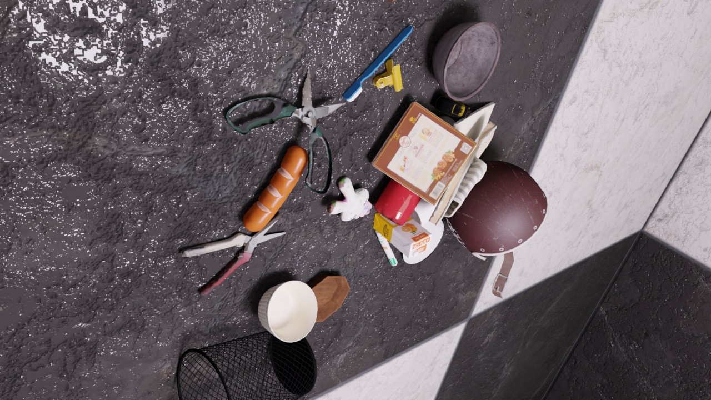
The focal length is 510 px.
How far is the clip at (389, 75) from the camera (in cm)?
88.5
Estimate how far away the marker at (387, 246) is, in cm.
116.7
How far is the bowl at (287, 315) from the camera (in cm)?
98.5
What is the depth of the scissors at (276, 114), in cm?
79.6
